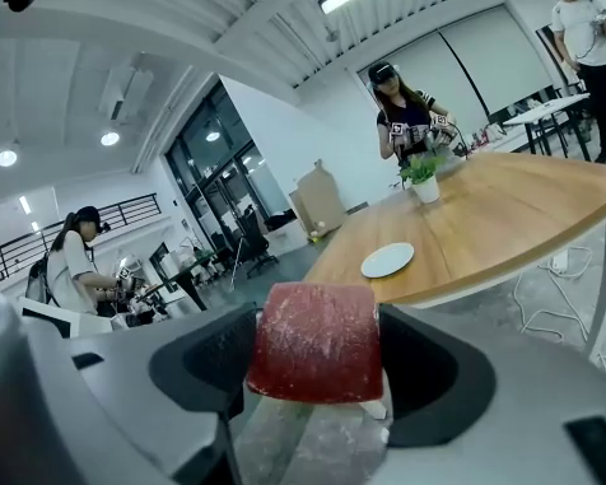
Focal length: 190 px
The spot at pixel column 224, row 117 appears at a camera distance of 13.9 ft.
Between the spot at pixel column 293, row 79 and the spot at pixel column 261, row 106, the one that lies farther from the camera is the spot at pixel column 261, row 106.
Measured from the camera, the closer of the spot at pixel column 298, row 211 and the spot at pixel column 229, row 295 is the spot at pixel column 229, row 295.
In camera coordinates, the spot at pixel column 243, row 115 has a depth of 12.1 ft.
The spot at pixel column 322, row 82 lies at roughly 9.3 ft from the camera.
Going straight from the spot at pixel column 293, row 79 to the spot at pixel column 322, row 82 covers 1.9 ft.
